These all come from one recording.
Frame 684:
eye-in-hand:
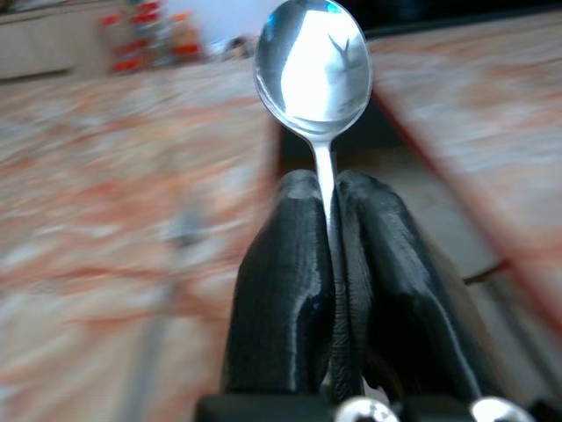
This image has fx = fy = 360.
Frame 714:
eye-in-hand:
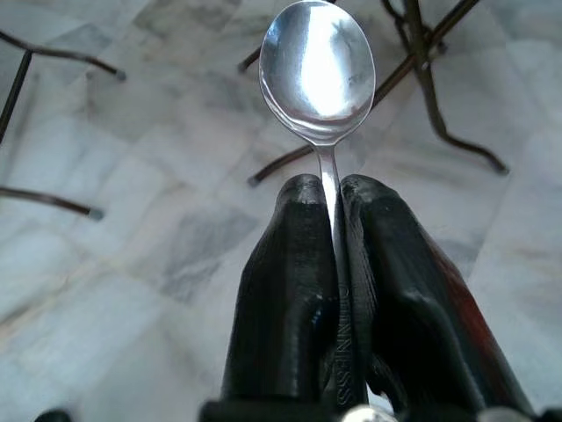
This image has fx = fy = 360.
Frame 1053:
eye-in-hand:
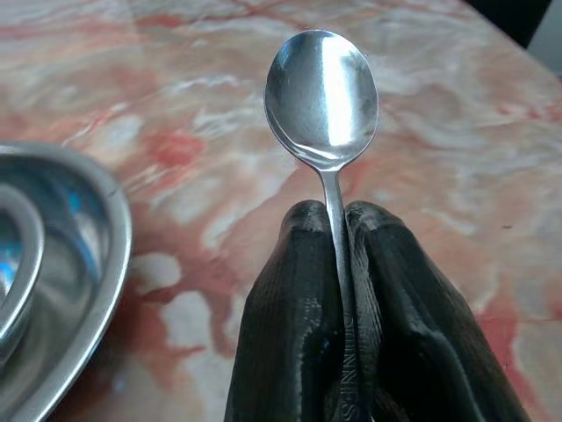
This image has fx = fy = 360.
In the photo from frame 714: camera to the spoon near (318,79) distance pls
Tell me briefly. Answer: I'd estimate 0.11 meters.
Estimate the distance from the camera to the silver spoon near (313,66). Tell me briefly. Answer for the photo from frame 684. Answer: About 0.12 meters from the camera.
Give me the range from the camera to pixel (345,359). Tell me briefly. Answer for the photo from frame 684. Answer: About 0.07 meters from the camera.
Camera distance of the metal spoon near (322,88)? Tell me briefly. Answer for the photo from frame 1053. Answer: The camera is 0.12 meters from the metal spoon near (322,88).
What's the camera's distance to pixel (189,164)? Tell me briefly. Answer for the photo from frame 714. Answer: I'd say 0.93 meters.
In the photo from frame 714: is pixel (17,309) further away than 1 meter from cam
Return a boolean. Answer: False
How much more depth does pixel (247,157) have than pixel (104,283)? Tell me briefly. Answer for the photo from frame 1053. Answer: Pixel (247,157) is farther by 0.12 meters.
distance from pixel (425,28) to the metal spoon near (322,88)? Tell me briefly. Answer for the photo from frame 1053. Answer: Around 0.40 meters, point to point.
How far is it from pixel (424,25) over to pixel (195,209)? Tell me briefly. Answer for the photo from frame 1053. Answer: It comes to 0.40 meters.
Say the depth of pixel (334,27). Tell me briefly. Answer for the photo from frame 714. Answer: It's 0.11 meters away.
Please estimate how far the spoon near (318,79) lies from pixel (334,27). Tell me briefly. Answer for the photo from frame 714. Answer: I get 0.02 meters.
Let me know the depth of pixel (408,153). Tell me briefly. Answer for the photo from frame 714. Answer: Close to 0.92 meters.
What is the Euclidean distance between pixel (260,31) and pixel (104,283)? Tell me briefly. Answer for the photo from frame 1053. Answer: Around 0.39 meters.
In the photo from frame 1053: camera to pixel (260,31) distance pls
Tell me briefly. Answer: Estimated at 0.43 meters.
